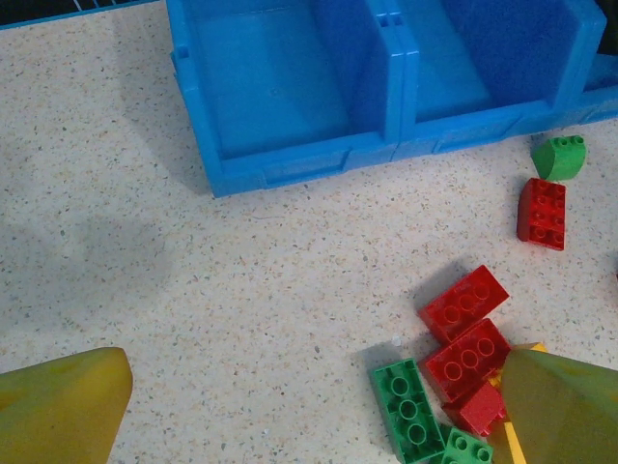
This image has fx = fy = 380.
Operator: If someone accidentally deleted half the image and the green brick near (412, 429) survived, which half went, left or right?
(1) left (2) right
Robot: 1
Operator: Which vertical edge of the frame is the closest one to the green brick near (412, 429), right or left?
(1) right (2) left
Robot: 1
